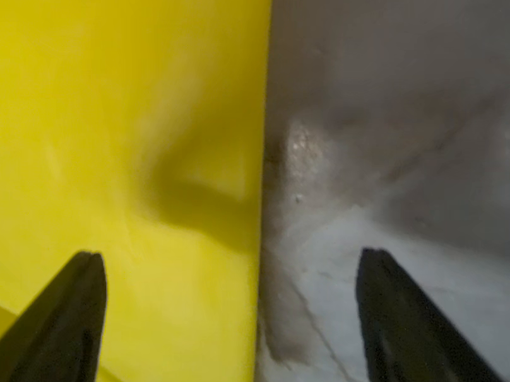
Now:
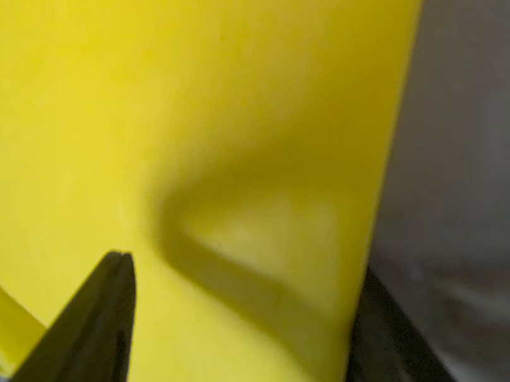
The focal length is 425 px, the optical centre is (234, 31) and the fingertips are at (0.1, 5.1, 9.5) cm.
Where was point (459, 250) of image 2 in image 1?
[288, 124]
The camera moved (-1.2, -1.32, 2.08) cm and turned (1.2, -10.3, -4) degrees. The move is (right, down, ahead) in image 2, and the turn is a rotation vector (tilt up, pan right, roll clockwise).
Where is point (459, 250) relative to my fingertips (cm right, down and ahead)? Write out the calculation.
Same point in image 1: (288, 124)
Lens distortion: small
With the camera's turn undone = (288, 124) rotated by (-1.2, 10.3, 4) degrees = (361, 144)
Shift in y = 144 - 250 = -106 px
Pixels from centre = 144 - 31 = 113 px
Depth = (focal length * move down - pixels from centre * move ahead) / shift = (425 * (-1.32) - 113 * 2.08) / (-106) = (-561 - 235.04) / (-106) = -796.04 / (-106) = 7.5 cm
Right of the camera ~ 4.0 cm
Down from the camera ~ 3.6 cm
Offset = (right, down, depth) - fingertips = (4.0, 3.6, 7.5) - (0.1, 5.1, 9.5) = (3.9, -1.5, -2.0) cm
Would the fingertips close on that exact spot? no
